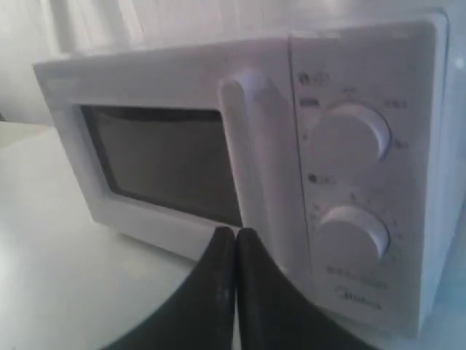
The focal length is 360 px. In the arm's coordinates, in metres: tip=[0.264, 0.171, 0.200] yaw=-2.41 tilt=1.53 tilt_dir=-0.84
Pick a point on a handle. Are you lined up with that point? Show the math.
Handle: at (249, 139)
Going straight down, the gripper lands: below the picture
Error right in the picture ≈ 0.013 m
Error up in the picture ≈ 0.137 m
Picture right, in the arm's axes = (cos(yaw), sin(yaw)) = (cos(-2.41), sin(-2.41)) = (-0.744, -0.668)
Picture up, in the arm's axes = (-sin(yaw), cos(yaw)) = (0.668, -0.744)
Move = error right × picture right + error up × picture up = 0.013 × (-0.744, -0.668) + 0.137 × (0.668, -0.744) = (0.082, -0.111) m
Goal = tip + move = (0.264, 0.171) + (0.082, -0.111) = (0.346, 0.060) m
Distance to move = √(0.082² + (-0.111)²) = 0.138 m
Lined up (within 0.02 m)? 0.138 ≥ 0.02, so no
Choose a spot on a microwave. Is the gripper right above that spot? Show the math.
Microwave: at (240, 168)
Going straight down, the gripper lands: below the picture
Error right in the picture ≈ 0.003 m
Error up in the picture ≈ 0.142 m
Picture right, in the arm's axes = (cos(yaw), sin(yaw)) = (cos(-2.41), sin(-2.41)) = (-0.744, -0.668)
Picture up, in the arm's axes = (-sin(yaw), cos(yaw)) = (0.668, -0.744)
Move = error right × picture right + error up × picture up = 0.003 × (-0.744, -0.668) + 0.142 × (0.668, -0.744) = (0.093, -0.108) m
Goal = tip + move = (0.264, 0.171) + (0.093, -0.108) = (0.357, 0.063) m
Distance to move = √(0.093² + (-0.108)²) = 0.143 m
Lined up (within 0.02 m)? 0.143 ≥ 0.02, so no
